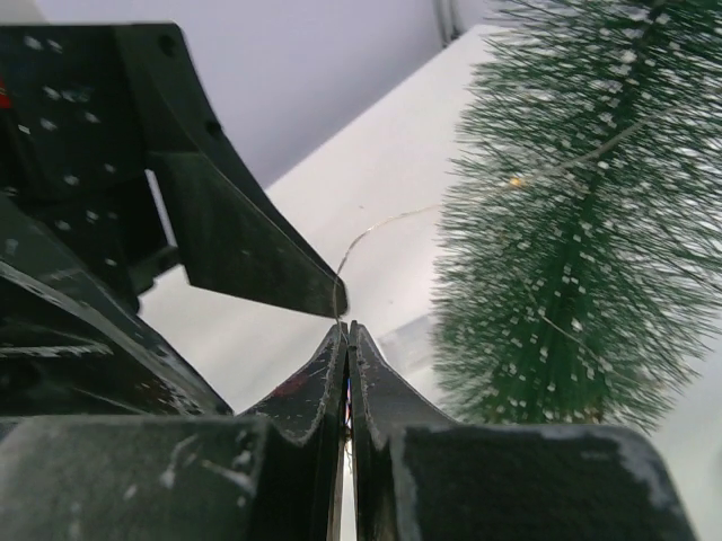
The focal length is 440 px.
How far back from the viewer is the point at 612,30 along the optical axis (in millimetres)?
134

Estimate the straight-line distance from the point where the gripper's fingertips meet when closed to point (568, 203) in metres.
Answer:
0.094

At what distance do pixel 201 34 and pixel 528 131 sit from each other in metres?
0.533

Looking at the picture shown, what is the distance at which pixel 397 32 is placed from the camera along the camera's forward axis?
0.725 metres

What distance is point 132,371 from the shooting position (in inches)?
4.29

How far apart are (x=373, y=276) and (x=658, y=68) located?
342 mm

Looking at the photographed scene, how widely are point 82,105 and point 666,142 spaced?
7.48 inches

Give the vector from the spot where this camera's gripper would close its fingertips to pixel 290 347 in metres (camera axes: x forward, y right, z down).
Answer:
(0.287, -0.066, 0.052)

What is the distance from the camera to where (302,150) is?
0.712m

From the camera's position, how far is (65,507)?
30 millimetres

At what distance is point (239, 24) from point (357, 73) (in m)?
0.208

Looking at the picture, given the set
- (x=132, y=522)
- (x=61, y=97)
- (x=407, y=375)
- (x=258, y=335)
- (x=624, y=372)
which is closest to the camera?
(x=132, y=522)

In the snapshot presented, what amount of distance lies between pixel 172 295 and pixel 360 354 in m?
0.494

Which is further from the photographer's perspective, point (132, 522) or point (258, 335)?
point (258, 335)

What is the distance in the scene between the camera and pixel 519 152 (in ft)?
0.531

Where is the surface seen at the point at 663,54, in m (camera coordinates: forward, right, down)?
(0.130, 0.090, -0.066)

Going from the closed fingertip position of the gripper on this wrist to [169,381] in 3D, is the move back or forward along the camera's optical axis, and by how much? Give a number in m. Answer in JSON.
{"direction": "back", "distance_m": 0.044}

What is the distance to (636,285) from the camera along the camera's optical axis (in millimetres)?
168

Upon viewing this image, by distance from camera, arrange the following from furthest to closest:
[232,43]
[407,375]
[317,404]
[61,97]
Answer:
1. [232,43]
2. [407,375]
3. [61,97]
4. [317,404]

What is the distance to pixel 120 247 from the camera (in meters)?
0.161

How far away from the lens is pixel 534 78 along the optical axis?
0.491ft

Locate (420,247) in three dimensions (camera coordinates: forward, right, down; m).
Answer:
(0.463, 0.062, -0.028)

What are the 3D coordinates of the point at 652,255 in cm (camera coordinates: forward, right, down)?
(16.2, 10.8, -0.7)

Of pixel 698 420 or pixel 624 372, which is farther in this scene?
pixel 698 420

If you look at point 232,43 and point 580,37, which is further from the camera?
point 232,43

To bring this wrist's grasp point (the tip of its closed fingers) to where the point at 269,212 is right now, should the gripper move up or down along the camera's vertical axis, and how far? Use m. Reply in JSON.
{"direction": "up", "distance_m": 0.042}

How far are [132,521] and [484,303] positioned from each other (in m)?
0.183
